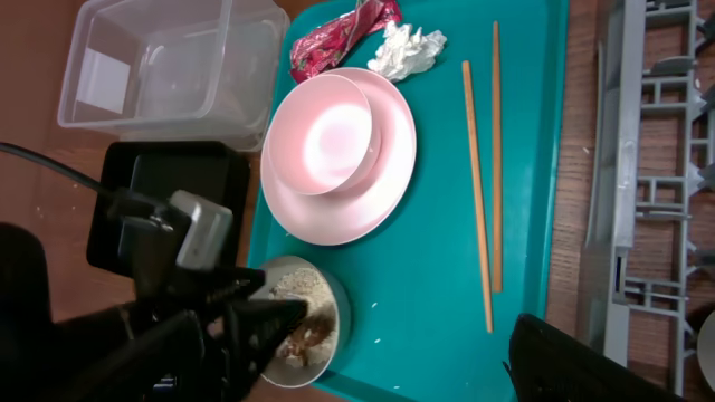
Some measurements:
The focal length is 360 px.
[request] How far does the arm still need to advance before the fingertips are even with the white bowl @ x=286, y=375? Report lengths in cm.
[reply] 17.2cm.
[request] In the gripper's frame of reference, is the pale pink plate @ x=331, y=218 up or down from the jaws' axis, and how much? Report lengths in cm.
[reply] Down: 10.2cm.
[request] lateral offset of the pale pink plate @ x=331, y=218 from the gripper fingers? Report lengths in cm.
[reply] Left: 2.5cm.
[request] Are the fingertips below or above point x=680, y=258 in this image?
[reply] Below.
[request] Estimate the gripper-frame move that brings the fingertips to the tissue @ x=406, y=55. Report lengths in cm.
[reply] Right: 4.7cm; up: 5.3cm; forward: 29.6cm.
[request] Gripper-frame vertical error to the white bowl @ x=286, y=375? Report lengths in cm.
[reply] Down: 22.6cm.
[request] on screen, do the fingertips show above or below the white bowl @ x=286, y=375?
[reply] Above.
